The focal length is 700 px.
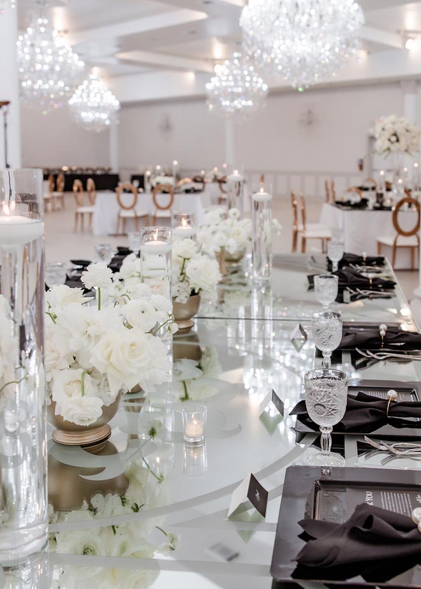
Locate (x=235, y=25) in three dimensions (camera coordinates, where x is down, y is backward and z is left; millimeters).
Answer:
(-4089, -10570, -373)

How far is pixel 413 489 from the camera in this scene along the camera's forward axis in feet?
3.91

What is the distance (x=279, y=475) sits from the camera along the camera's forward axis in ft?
4.26

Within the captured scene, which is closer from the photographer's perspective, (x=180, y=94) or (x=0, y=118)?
(x=0, y=118)

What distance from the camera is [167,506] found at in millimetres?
1183

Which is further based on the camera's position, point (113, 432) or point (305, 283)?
point (305, 283)

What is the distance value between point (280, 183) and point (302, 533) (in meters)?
17.9

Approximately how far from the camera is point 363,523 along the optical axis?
100 centimetres

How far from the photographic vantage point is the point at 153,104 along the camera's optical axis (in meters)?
20.9

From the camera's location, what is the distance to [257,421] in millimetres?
1568

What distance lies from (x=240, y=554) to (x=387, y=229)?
25.1 ft

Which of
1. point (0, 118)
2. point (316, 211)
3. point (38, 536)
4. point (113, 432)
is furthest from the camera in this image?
point (316, 211)

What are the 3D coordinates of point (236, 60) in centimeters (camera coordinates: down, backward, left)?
(-403, -1198, -46)

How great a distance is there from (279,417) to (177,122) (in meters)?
19.6

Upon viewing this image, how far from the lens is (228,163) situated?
1728cm

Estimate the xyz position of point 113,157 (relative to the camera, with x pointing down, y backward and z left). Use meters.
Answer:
(-4.32, -21.95, 3.05)

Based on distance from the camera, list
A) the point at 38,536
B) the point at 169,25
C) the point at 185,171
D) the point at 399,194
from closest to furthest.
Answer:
1. the point at 38,536
2. the point at 399,194
3. the point at 169,25
4. the point at 185,171

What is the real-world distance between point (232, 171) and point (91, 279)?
2.66m

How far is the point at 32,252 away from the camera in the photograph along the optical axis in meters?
0.96

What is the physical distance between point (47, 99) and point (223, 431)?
457 inches

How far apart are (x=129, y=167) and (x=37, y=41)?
12.8 metres

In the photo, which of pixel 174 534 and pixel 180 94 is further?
pixel 180 94

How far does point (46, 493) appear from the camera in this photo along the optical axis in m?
1.04
